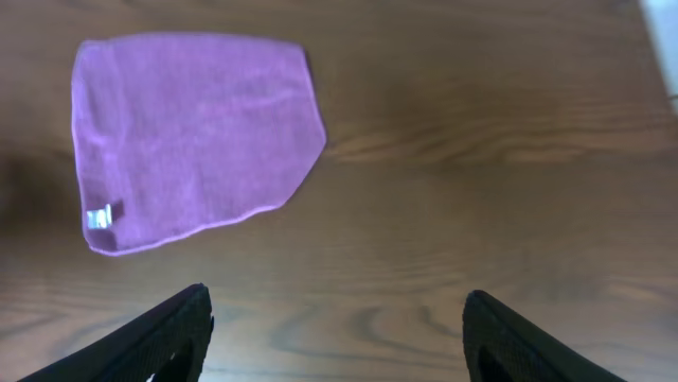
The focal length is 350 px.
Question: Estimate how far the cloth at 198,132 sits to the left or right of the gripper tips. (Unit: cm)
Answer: 18 centimetres to the left

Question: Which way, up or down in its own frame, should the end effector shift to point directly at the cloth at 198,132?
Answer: down

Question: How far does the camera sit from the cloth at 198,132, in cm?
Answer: about 44 centimetres

